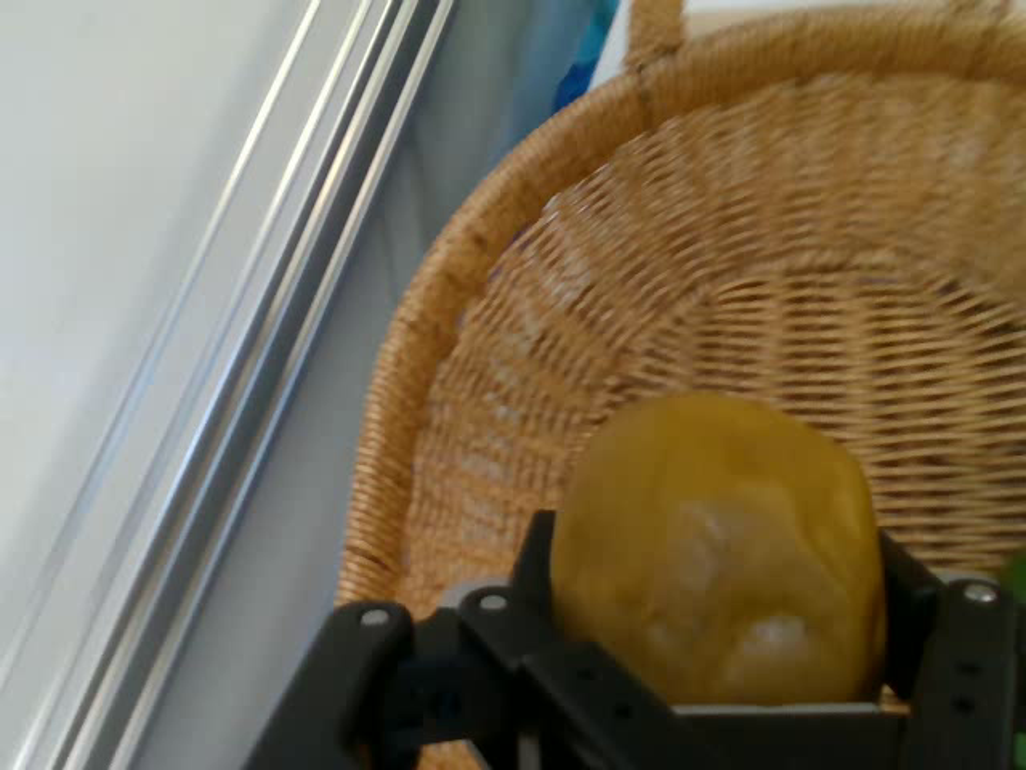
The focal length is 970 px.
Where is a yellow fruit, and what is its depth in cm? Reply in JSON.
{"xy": [719, 555], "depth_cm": 13.3}
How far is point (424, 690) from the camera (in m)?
0.129
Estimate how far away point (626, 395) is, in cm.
34.1
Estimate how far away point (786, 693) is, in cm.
12.9
